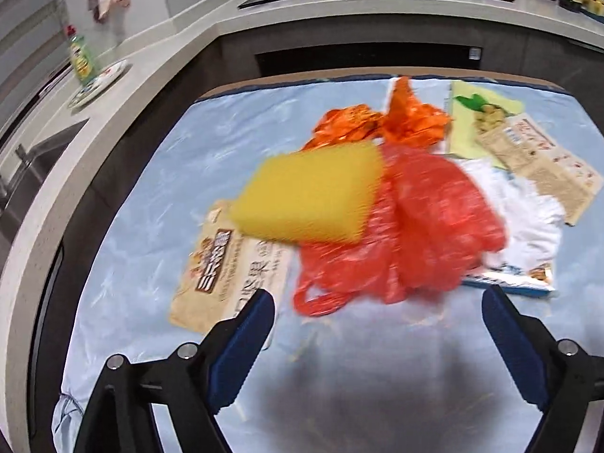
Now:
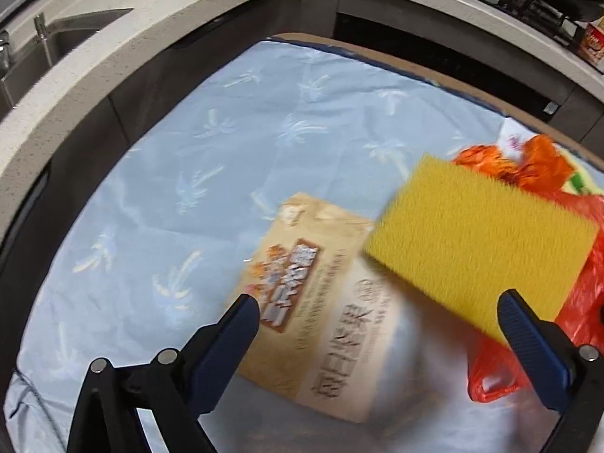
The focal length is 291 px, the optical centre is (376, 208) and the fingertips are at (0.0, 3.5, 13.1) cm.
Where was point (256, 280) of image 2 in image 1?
[196, 265]
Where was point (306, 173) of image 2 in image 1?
[222, 186]
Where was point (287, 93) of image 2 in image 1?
[209, 137]
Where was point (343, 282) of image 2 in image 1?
[248, 247]
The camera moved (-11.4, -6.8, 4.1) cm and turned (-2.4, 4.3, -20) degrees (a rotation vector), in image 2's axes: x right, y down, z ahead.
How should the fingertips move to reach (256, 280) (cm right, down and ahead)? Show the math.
Same point in image 1: (196, 265)
Lens distortion: too large to triangulate
Depth ≈ 17.9 cm
Right of the camera ≈ -8.0 cm
Down from the camera ≈ 4.8 cm
From the fingertips = (right, down, depth) - fingertips = (-8.0, 4.8, 17.9) - (0.0, 3.5, 13.1) = (-8.0, 1.3, 4.8) cm
Between the fingers? no
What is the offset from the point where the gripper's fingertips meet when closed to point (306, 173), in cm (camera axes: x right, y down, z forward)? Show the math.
Same point in image 1: (222, 186)
Lens distortion: too large to triangulate
Depth ≈ 23.8 cm
Right of the camera ≈ -5.9 cm
Down from the camera ≈ -2.9 cm
From the fingertips = (right, down, depth) - fingertips = (-5.9, -2.9, 23.8) - (0.0, 3.5, 13.1) = (-5.9, -6.4, 10.7) cm
Between the fingers? no
